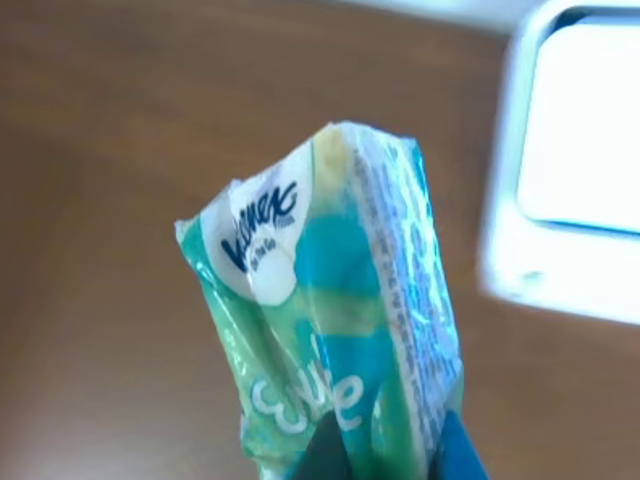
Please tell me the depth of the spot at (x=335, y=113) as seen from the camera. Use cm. It's roughly 32.8 cm from the lens.
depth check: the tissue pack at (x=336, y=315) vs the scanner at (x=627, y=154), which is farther Farther: the scanner
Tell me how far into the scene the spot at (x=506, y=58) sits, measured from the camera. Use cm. The spot at (x=506, y=58) sits about 29.7 cm away.
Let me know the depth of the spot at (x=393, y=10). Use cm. 33.3 cm from the camera.
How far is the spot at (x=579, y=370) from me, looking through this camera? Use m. Estimated at 0.240 m.
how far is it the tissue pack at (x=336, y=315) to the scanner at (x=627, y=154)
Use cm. My estimate is 23.6 cm.
